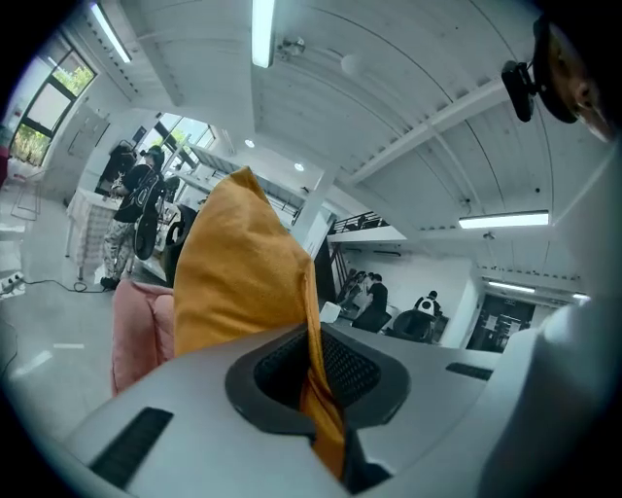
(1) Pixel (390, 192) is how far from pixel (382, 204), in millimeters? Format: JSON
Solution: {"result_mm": 324}
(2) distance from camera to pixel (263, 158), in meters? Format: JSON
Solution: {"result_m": 5.838}
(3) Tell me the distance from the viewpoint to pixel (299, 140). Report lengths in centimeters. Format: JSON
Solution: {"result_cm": 208.6}
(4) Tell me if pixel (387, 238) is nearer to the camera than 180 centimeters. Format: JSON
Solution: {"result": false}
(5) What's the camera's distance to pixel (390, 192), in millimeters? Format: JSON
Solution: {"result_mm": 2316}
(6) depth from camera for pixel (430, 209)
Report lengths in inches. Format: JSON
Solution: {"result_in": 83.5}
